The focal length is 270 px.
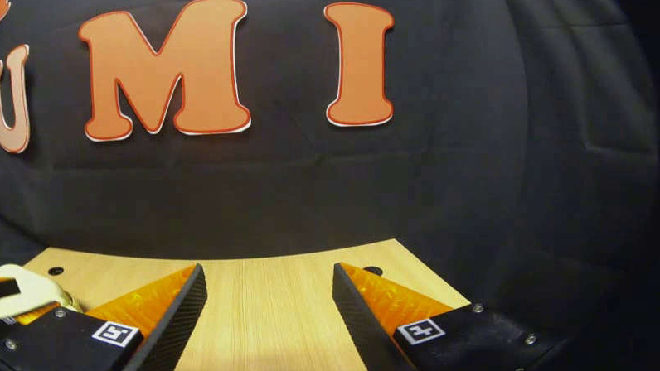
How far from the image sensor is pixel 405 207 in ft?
2.27

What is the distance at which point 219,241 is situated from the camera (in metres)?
0.58

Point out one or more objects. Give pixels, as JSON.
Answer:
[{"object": "suitcase", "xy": [17, 286]}]

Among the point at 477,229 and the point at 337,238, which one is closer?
the point at 337,238

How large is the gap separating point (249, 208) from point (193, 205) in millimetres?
123

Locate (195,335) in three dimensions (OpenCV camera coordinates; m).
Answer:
(-0.217, 0.327, 0.370)

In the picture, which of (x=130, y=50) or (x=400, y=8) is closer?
(x=130, y=50)

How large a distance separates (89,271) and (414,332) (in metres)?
0.77

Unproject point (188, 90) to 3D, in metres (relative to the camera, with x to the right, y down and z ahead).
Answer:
(-0.252, -0.195, 0.404)

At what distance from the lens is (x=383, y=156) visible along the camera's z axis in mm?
601

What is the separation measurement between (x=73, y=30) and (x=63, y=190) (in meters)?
0.44

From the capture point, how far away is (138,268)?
1.720ft

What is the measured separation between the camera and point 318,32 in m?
0.44

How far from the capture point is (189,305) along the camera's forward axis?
10.7 centimetres

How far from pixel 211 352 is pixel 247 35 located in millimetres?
655

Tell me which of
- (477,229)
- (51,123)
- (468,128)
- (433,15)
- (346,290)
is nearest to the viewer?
(346,290)

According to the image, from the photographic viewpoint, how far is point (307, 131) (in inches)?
20.38

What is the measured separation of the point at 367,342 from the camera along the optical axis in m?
0.10
